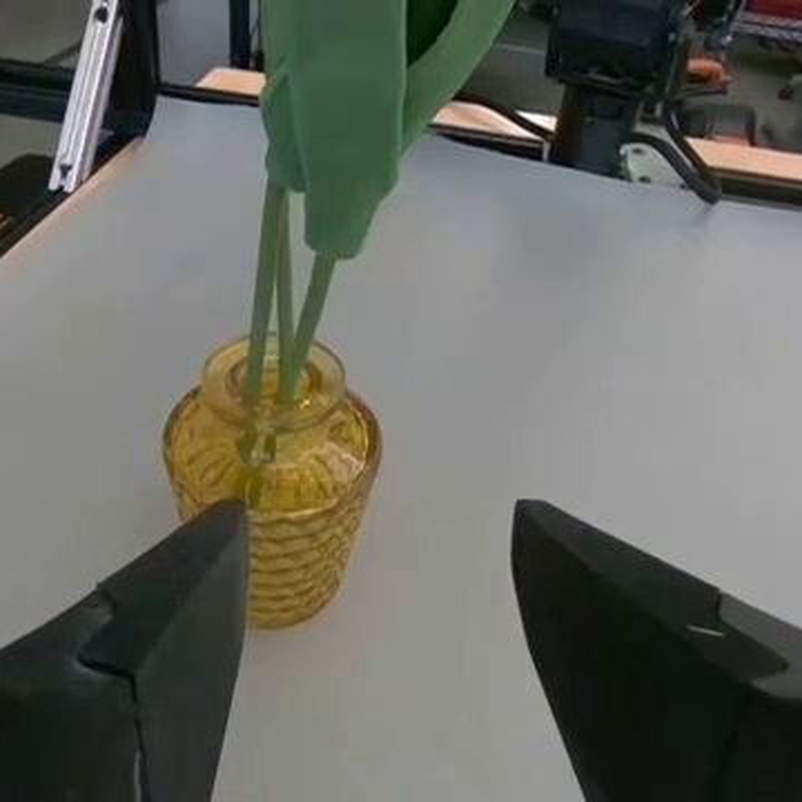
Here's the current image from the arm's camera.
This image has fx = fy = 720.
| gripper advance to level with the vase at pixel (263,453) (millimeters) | 103 |
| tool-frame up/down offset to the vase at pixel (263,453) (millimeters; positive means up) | -35 |
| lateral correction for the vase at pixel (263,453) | left |
